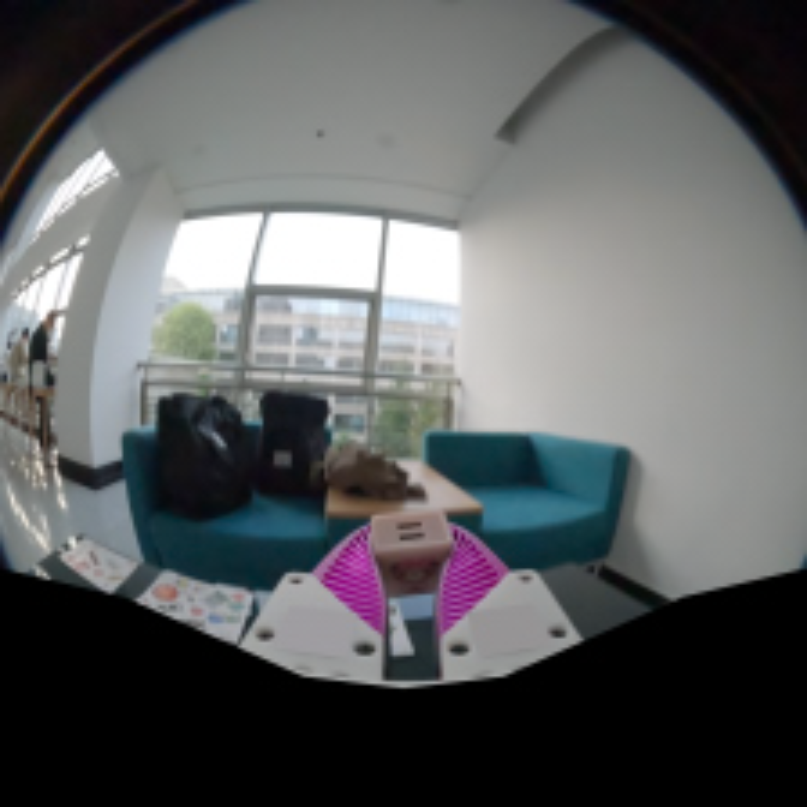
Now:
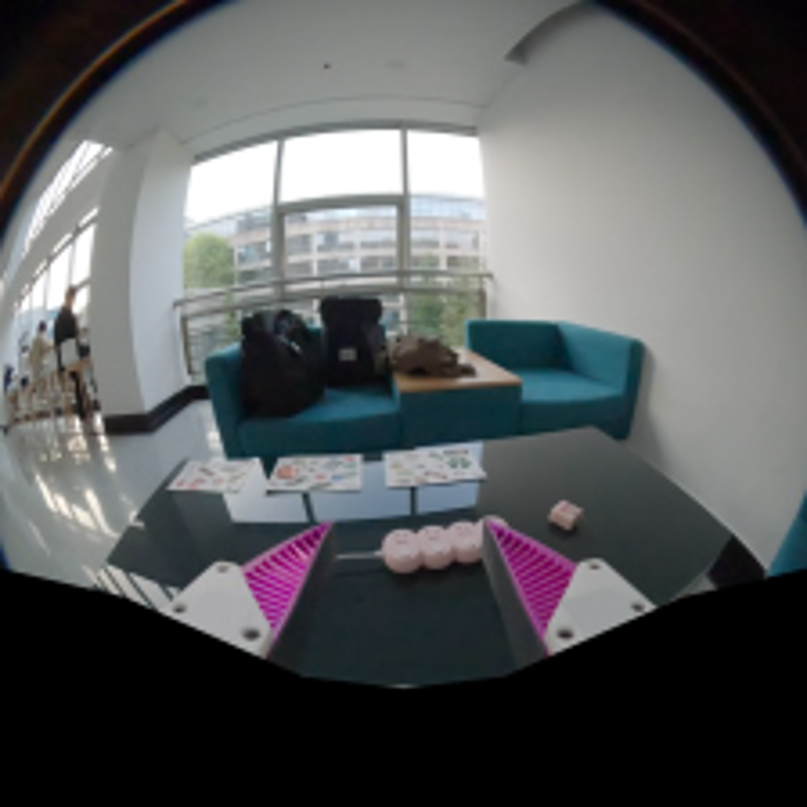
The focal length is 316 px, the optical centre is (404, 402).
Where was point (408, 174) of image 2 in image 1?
[384, 269]
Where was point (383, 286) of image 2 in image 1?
[347, 387]
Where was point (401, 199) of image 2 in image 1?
[373, 297]
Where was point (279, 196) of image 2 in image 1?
[254, 275]
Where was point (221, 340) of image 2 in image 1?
hidden
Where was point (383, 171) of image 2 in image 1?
[359, 264]
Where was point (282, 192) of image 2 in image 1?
[258, 272]
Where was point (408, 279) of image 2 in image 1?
[373, 382]
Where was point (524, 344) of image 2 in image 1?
[488, 457]
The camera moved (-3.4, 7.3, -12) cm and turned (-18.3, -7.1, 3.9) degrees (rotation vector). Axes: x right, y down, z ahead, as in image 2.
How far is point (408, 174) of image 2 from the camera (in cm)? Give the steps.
In image 1: (384, 269)
Lens distortion: too large to triangulate
Estimated depth ≈ 265.4 cm
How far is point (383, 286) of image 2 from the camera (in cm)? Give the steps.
In image 1: (347, 387)
Lens distortion: small
With the camera's turn undone = (347, 387) rotated by (18.3, 7.1, -3.9) degrees = (380, 285)
Shift in x = 380 − 383 = -3 px, too small to triangulate
Estimated depth ≈ 298.1 cm
